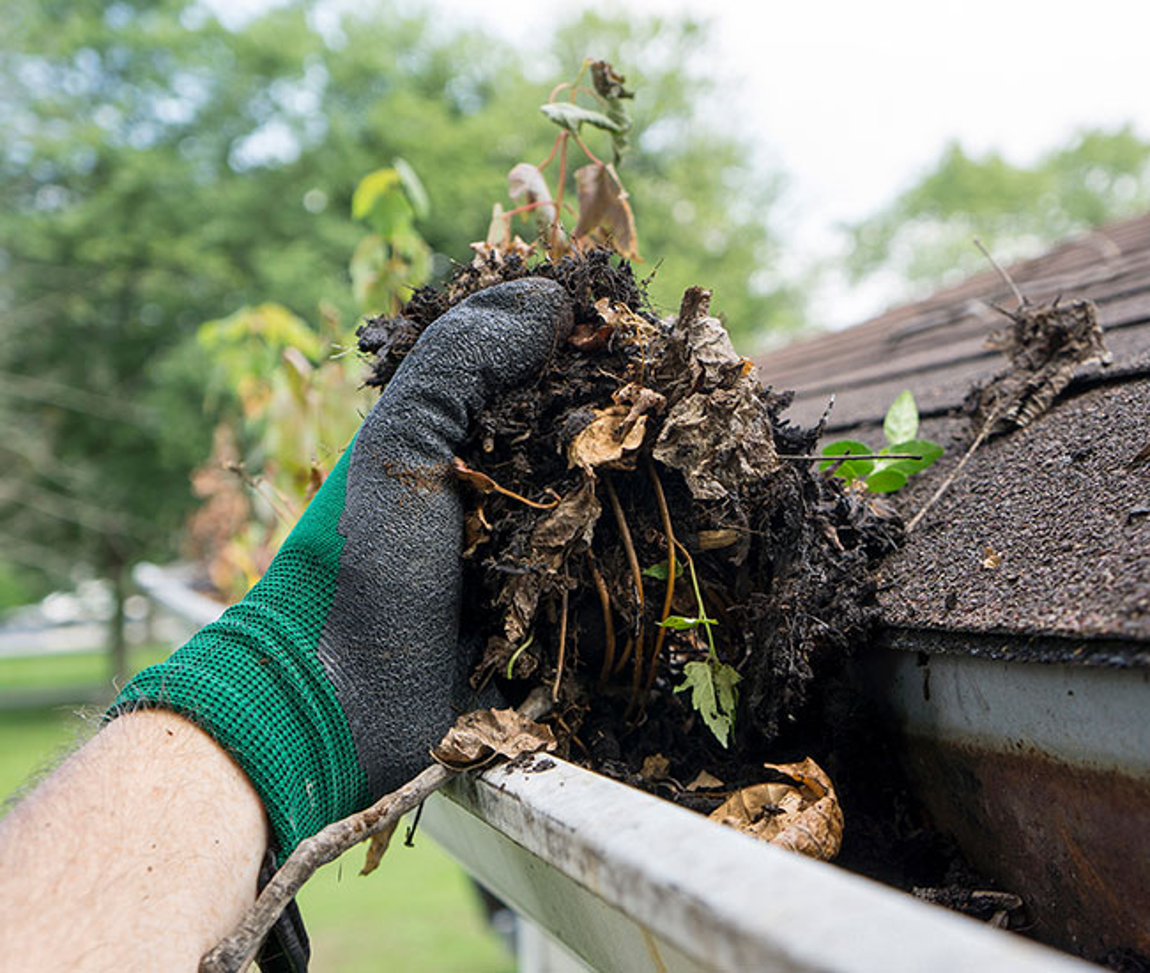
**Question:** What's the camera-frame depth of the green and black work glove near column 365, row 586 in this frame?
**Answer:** 391mm

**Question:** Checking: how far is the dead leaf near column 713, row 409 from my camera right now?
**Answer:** 389mm

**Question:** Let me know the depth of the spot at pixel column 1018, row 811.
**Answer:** 343mm

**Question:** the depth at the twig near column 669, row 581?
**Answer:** 386mm

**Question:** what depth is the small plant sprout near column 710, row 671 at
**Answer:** 391mm

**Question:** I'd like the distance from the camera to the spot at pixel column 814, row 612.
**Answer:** 378mm

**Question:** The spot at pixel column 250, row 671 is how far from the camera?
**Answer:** 380mm

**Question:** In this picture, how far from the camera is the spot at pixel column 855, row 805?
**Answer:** 387mm

